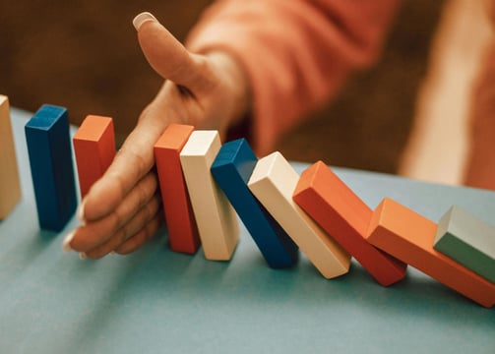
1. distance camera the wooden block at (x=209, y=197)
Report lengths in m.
0.551 metres
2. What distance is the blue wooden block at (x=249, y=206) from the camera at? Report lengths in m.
0.548 metres
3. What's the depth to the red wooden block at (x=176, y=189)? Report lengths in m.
0.559 metres
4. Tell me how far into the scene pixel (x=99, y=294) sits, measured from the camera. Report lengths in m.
0.556 metres
